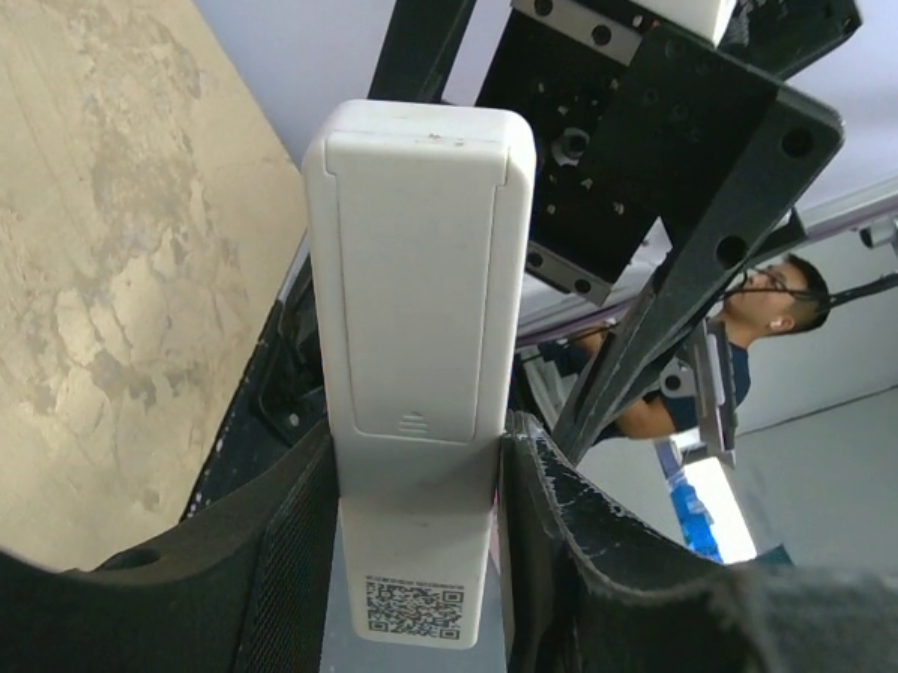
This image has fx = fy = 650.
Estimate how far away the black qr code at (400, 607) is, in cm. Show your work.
Actual span ≈ 2.4 cm
Edges: (367, 604), (461, 614)
Span in pixels = √((461 − 367)² + (614 − 604)²) = 95 px
Depth = focal length × actual span ÷ span in pixels = 650 × 2.4 ÷ 95 = 16.4 cm
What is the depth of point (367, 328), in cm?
11.1
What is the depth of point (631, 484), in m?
2.96
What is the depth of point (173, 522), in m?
0.37
